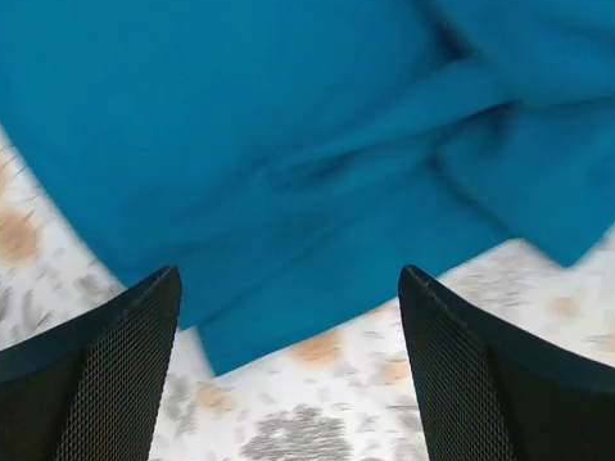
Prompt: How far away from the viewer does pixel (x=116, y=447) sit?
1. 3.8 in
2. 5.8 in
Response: 1

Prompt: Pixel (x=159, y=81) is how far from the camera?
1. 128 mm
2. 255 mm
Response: 2

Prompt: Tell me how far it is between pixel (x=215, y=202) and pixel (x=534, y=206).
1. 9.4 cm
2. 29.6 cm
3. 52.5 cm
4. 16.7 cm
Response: 4

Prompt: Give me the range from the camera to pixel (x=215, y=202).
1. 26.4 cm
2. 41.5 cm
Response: 1

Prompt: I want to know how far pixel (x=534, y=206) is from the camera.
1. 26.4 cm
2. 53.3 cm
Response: 1

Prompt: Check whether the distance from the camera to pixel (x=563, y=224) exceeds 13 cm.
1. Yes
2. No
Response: 1

